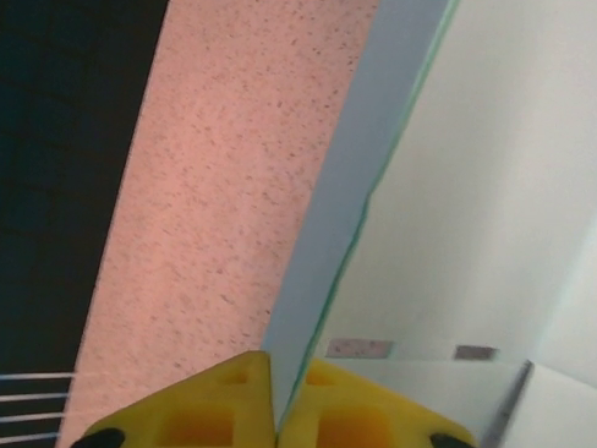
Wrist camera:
Q1. what depth is the spot at pixel [76, 433] at
(in meters) Format: JSON
A1. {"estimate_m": 0.399}

Q2. If you stretched a string from the paper box at [514, 158] straight to the spot at pixel [272, 181], how long would it be? (in meters) Format: JSON
A2. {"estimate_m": 0.178}

Q3. how far is it the spot at pixel [379, 438] to the spot at pixel [414, 252]
(in meters) Format: JSON
A3. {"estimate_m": 0.052}

Q4. Compute the depth of the spot at pixel [551, 63] in camera coordinates. (in meters) Format: JSON
A4. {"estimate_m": 0.117}

Q5. How much distance lies between the spot at pixel [551, 63] and the spot at pixel [223, 164], point to point? (in meters) Format: JSON
A5. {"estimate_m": 0.232}

Q6. Given 0.3 metres, is the paper box at [514, 158] nearer the camera than that? Format: JSON
A6. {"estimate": true}

Q7. How much is the distance from the spot at pixel [76, 433] to the spot at pixel [562, 69]? (in meters) Format: JSON
A7. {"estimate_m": 0.436}

Q8. closer to camera: the spot at pixel [414, 252] or the spot at pixel [272, 181]? Format: JSON
A8. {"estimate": "spot at pixel [414, 252]"}

